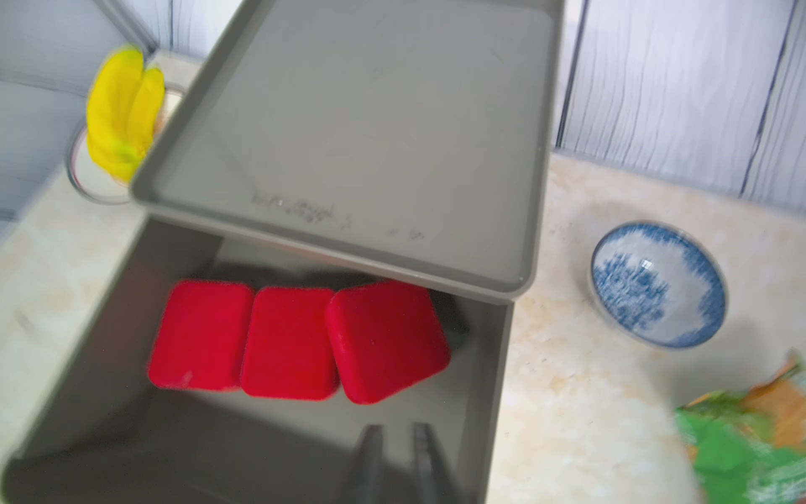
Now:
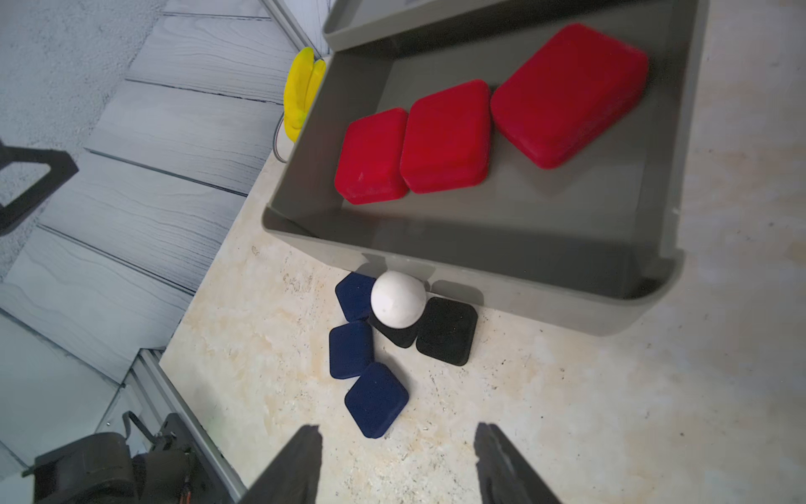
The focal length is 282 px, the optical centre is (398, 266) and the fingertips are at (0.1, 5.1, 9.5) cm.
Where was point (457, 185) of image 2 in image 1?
[301, 398]
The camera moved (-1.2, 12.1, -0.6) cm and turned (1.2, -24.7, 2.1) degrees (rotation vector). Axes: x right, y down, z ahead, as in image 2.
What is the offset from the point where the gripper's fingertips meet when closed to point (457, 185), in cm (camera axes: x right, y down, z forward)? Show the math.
Same point in image 1: (301, 398)
Lens distortion: small
Corrected for the turn = (301, 398) rotated by (-1.2, 24.7, -2.1) degrees = (431, 400)
Shift in y = 400 − 185 = 215 px
Pixels from centre = 400 − 266 = 134 px
Depth = (focal length × move down − pixels from centre × move ahead) ÷ shift = (282 × 12.1 − 134 × (-0.6)) ÷ 215 = (3412.2 − (-80.4)) ÷ 215 = 3492.6 ÷ 215 = 16.2 cm
Right of the camera ≈ 3.4 cm
Down from the camera ≈ -4.3 cm
From the fingertips = (right, down, depth) − fingertips = (3.4, -4.3, 16.2) − (0.1, 5.1, 9.5) = (3.3, -9.4, 6.7) cm
Is that point where the fingertips would close? no
